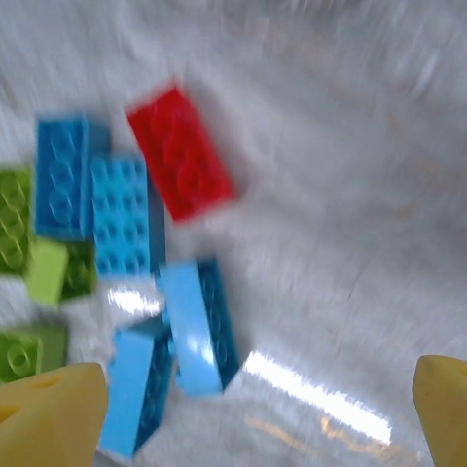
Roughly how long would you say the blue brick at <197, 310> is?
Around 2.5 inches.
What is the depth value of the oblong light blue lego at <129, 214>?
Around 7.8 inches.
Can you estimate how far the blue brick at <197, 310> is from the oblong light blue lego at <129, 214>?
Around 2.5 inches.
